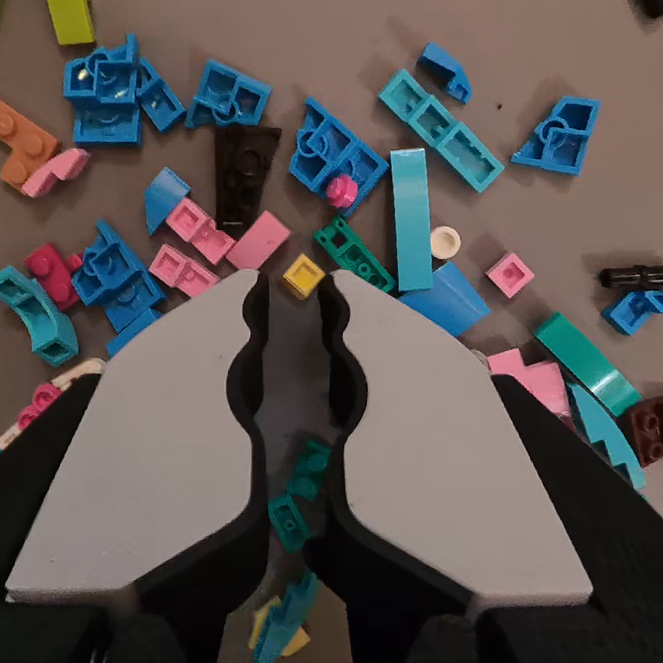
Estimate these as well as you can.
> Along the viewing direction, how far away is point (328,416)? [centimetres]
about 15.8 cm
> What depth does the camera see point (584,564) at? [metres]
about 0.069 m
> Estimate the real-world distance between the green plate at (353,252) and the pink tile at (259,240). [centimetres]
about 2.3 cm
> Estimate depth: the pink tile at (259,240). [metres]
about 0.142 m
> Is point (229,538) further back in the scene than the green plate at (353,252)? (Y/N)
N
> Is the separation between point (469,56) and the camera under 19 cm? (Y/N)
Y
